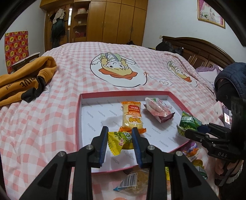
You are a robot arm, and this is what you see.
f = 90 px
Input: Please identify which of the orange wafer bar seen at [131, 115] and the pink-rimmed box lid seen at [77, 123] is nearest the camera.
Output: Closer: the pink-rimmed box lid
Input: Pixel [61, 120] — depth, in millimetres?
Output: 169 millimetres from the camera.
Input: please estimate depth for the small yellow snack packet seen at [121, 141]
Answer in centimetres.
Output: 11.5 centimetres from the camera.
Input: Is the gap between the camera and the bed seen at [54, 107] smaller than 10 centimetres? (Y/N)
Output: N.
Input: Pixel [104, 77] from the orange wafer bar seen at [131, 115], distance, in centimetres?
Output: Roughly 24.0 centimetres.
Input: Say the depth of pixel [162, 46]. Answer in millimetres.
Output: 1083 millimetres or so.
